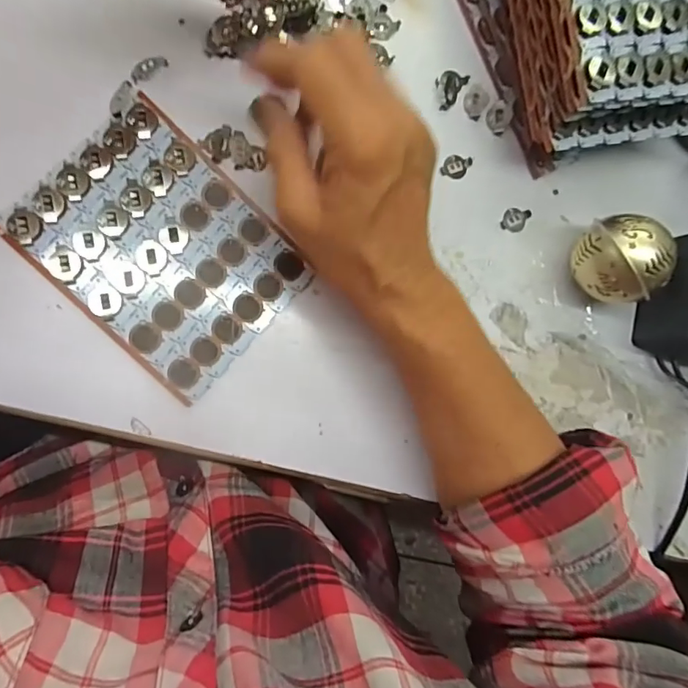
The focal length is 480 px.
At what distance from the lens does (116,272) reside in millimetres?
263

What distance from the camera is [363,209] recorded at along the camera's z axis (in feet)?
0.703

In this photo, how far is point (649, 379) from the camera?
0.366 meters

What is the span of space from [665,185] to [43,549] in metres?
0.467

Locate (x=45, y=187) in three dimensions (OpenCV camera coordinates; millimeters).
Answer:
(-169, -89, 254)

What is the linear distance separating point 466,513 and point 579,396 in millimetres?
138

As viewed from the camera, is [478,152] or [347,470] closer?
[347,470]

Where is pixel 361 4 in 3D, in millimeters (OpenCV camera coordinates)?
(10, -220, 312)

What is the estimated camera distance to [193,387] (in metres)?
0.276

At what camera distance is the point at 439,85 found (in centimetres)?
32.8

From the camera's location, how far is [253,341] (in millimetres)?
287

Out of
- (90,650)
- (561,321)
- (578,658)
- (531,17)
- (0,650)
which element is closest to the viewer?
(0,650)

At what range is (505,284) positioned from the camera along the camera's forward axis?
1.111ft

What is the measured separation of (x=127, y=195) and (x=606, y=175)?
0.327 metres

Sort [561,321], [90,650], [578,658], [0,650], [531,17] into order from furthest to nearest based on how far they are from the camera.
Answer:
[561,321] → [531,17] → [578,658] → [90,650] → [0,650]

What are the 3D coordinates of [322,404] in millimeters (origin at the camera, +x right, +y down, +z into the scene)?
(-15, 38, 300)

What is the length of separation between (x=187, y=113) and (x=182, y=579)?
27.1 cm

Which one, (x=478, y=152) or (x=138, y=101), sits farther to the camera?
(x=478, y=152)

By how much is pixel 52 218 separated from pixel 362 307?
0.182 meters

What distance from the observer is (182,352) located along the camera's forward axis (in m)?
0.275

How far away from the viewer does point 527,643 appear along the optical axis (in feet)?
0.869

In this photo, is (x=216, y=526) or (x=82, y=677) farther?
(x=216, y=526)

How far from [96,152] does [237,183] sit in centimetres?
8.2
